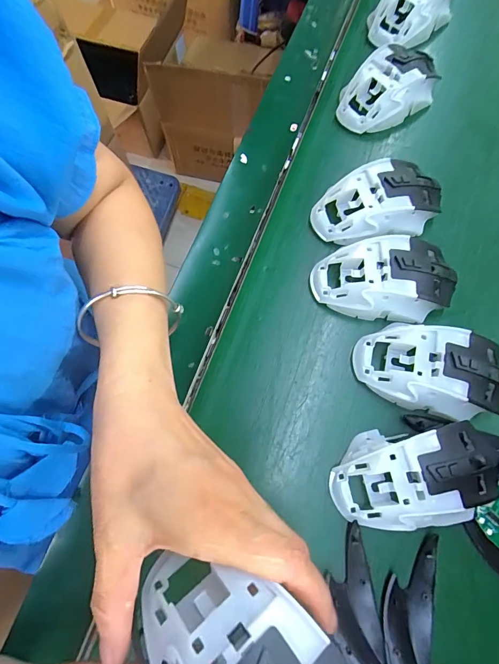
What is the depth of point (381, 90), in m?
0.348
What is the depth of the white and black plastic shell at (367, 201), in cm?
32.5
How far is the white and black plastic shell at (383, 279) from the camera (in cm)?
30.4
